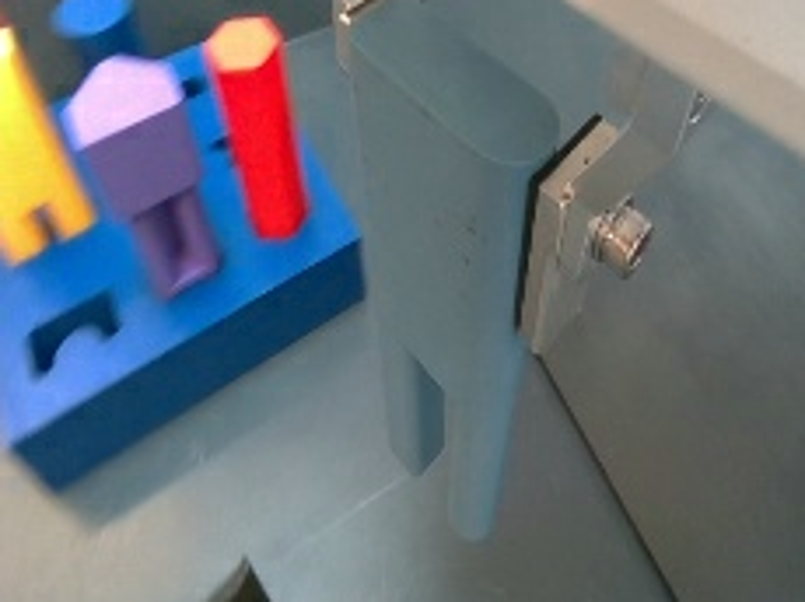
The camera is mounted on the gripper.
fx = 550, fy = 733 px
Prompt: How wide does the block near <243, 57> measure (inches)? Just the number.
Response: 1.3

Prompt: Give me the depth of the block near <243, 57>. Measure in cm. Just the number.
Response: 30.0

